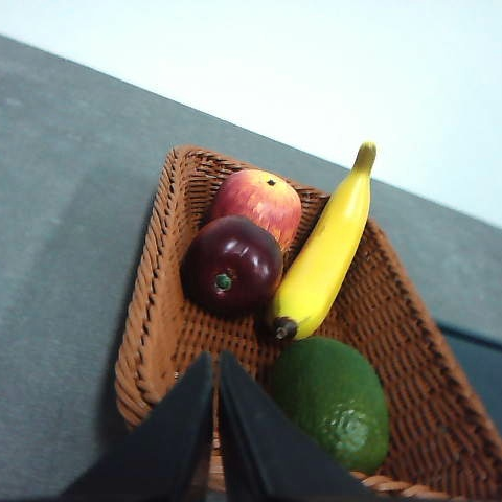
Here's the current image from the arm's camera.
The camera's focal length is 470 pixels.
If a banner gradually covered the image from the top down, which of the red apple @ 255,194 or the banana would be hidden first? The red apple.
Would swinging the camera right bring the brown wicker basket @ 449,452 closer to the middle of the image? Yes.
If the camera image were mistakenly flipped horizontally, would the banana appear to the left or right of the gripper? Left.
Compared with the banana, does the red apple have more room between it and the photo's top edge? No.
